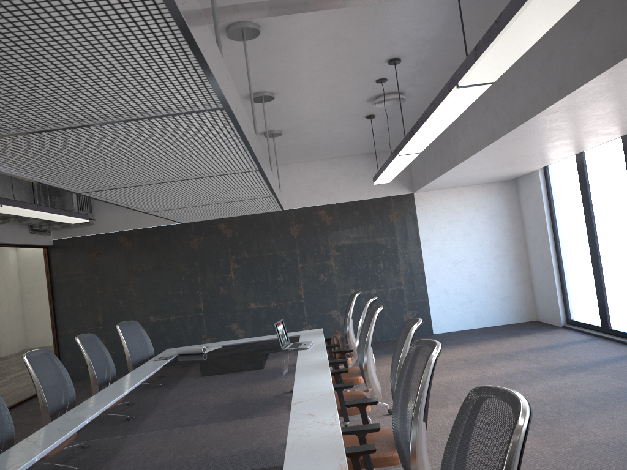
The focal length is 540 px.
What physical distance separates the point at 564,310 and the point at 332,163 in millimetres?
4579

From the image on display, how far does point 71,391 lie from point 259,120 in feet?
12.0

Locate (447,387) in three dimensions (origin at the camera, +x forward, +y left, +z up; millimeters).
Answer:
(6027, -1492, -1689)

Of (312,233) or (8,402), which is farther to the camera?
(312,233)

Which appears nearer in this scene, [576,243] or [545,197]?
[576,243]

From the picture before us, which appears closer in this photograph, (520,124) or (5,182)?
(520,124)

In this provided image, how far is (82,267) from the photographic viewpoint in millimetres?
9654

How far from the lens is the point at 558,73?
403 cm

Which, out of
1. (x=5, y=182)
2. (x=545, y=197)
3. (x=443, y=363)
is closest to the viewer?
(x=5, y=182)

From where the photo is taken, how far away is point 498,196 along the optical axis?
9761 millimetres

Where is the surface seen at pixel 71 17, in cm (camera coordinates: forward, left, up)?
(142, 63, 57)

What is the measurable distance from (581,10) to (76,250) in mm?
8708

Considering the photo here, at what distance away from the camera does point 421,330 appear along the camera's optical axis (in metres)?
9.64

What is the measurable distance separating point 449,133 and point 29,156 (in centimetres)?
540

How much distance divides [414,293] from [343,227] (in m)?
1.72

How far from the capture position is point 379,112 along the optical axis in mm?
6935

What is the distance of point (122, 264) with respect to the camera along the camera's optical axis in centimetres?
966

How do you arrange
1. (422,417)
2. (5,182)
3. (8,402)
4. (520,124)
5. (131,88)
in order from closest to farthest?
(131,88), (422,417), (520,124), (5,182), (8,402)

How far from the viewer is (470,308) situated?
31.7 ft

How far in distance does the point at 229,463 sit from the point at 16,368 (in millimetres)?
7190

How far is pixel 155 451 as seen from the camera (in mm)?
2735

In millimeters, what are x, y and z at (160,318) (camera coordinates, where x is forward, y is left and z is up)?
(9623, 2718, -1481)

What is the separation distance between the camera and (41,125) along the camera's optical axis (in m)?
2.30
